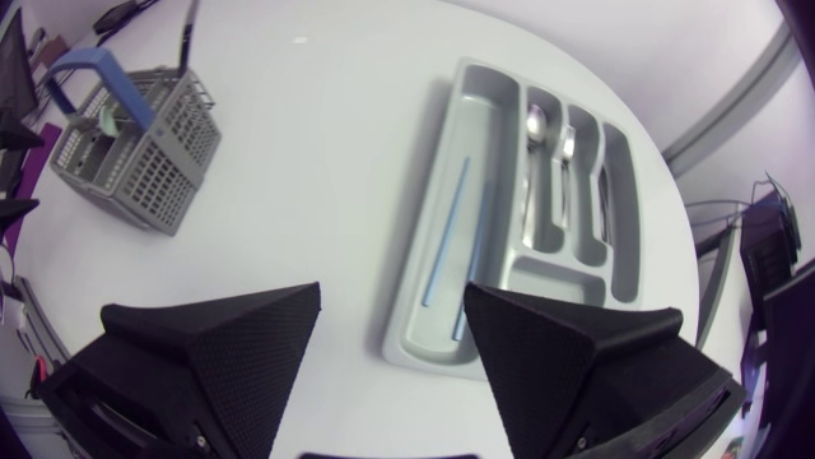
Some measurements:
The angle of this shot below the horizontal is 69°.
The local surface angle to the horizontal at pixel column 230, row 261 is 0°.
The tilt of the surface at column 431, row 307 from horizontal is 5°.
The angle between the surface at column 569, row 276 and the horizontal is 74°.
